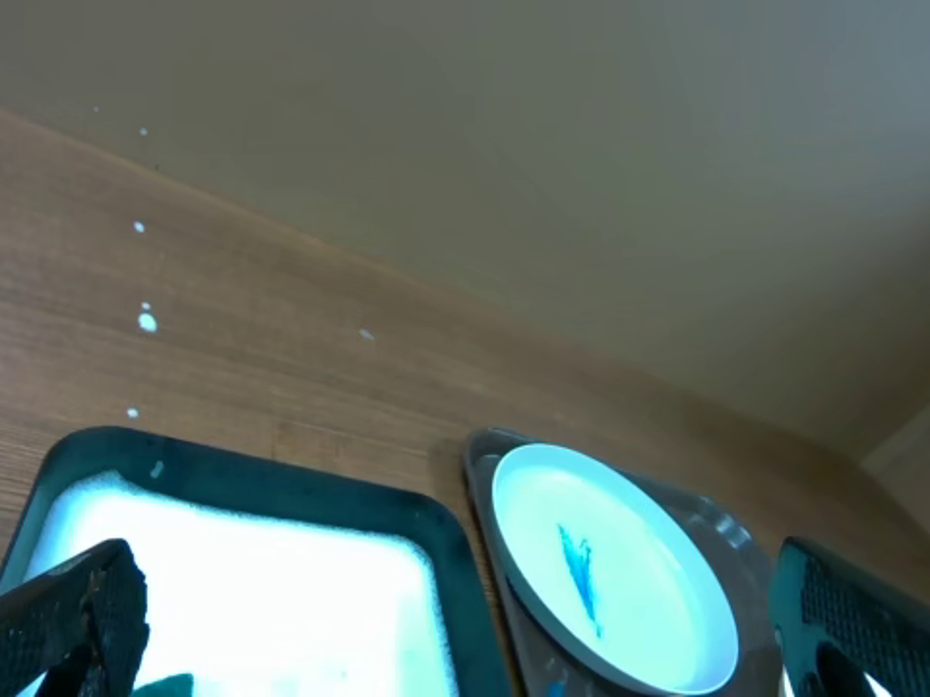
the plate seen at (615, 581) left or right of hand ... right
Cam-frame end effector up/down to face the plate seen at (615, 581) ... down
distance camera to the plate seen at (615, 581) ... 406 mm
